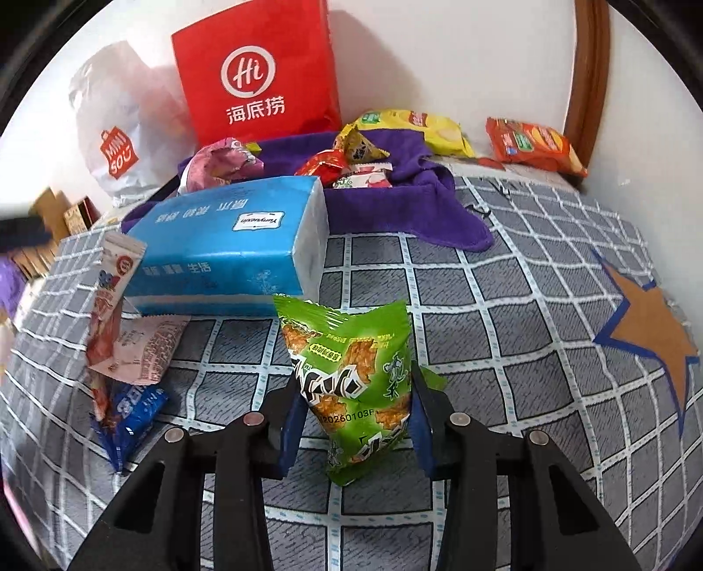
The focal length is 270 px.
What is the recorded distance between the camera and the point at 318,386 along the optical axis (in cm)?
8.8

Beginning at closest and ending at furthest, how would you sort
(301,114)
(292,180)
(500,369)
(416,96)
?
(500,369), (292,180), (301,114), (416,96)

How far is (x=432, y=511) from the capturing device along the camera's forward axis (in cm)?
8.2

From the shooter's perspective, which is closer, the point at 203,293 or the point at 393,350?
the point at 393,350

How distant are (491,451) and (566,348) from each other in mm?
109

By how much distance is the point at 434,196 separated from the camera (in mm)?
186

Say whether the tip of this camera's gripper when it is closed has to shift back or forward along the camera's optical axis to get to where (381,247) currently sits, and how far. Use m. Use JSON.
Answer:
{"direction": "forward", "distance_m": 0.071}

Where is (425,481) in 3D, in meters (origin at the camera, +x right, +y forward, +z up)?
(0.029, 0.092, -0.077)

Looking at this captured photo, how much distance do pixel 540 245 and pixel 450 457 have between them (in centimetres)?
20.5

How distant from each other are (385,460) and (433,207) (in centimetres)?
16.9

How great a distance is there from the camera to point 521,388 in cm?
11.8

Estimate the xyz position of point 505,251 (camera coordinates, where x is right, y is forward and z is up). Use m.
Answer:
(0.114, 0.184, 0.037)

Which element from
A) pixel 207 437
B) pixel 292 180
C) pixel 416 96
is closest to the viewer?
pixel 207 437

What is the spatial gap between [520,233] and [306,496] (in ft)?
0.802

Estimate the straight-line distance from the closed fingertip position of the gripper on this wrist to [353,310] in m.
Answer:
0.044

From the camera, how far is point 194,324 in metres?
0.163

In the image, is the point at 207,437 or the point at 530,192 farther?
the point at 530,192

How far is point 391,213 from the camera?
0.652ft

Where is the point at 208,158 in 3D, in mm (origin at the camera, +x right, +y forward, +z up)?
(-136, 195, 128)

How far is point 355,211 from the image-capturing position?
199 mm

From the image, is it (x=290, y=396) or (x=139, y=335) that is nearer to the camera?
(x=290, y=396)

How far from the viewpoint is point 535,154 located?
325mm

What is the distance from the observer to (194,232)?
13.3 cm

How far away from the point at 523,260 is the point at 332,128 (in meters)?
0.312

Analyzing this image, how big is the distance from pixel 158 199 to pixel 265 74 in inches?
8.75

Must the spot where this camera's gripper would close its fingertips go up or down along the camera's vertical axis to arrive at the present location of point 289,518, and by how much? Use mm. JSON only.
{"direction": "down", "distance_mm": 53}

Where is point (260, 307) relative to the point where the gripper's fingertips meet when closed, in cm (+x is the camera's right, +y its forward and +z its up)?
(-5.9, 2.4, 3.1)
